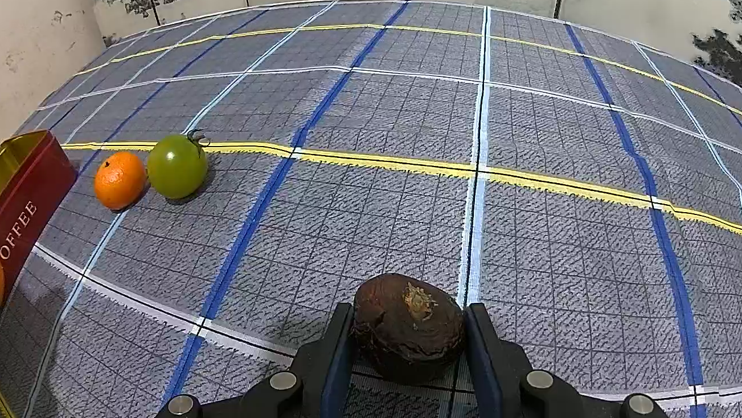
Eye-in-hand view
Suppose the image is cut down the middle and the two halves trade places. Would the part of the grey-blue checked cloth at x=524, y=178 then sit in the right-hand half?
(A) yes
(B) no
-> (B) no
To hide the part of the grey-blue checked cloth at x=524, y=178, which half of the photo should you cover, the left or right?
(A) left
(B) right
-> (B) right
